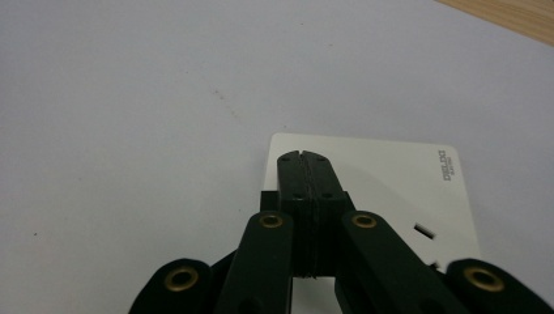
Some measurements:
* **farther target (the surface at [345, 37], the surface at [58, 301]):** surface at [345, 37]
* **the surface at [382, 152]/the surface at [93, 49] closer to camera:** surface at [382, 152]
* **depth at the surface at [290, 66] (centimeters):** 19
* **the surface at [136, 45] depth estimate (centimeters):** 21
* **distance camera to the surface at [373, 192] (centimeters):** 12
